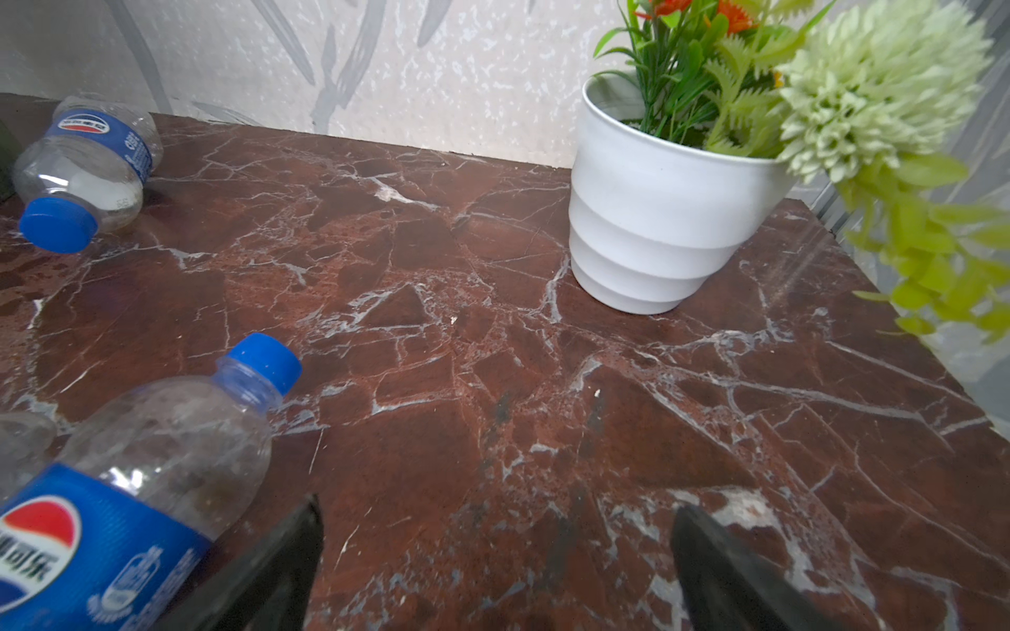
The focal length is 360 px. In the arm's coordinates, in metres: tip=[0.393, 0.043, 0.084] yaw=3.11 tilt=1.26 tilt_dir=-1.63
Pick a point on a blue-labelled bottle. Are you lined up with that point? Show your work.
Blue-labelled bottle: pixel (110, 527)
Going straight down, the gripper lands at: (476, 586)
Gap right in the picture ≈ -0.111 m
Gap up in the picture ≈ 0.004 m
Picture right, in the arm's axes = (cos(yaw), sin(yaw)) = (cos(3.11), sin(3.11)) = (-1.000, 0.032)
Picture up, in the arm's axes = (-sin(yaw), cos(yaw)) = (-0.032, -1.000)
Move = gap right × picture right + gap up × picture up = -0.111 × (-1.000, 0.032) + 0.004 × (-0.032, -1.000) = (0.111, -0.008) m
Goal = tip + move = (0.393, 0.043) + (0.111, -0.008) = (0.504, 0.035) m
Length of the move = √(0.111² + (-0.008)²) = 0.111 m
Lined up (within 0.02 m)? 0.111 ≥ 0.02, so no
